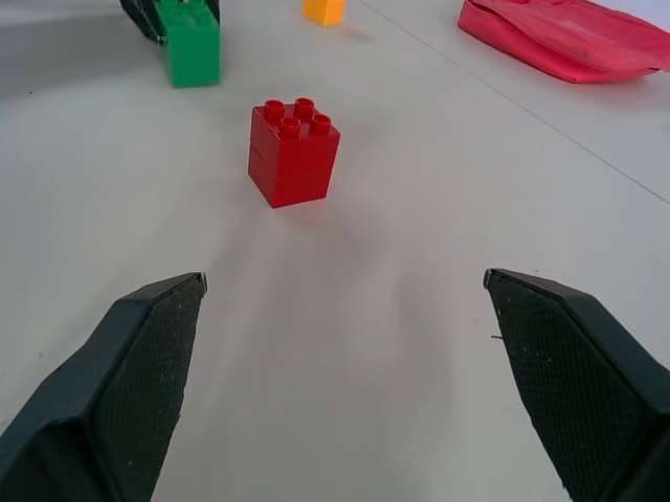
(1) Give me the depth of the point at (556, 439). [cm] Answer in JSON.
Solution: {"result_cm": 7}
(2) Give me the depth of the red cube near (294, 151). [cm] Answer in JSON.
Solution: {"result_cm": 18}
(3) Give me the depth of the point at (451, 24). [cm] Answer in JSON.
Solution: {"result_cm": 52}
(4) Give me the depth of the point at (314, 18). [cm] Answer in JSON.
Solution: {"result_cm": 41}
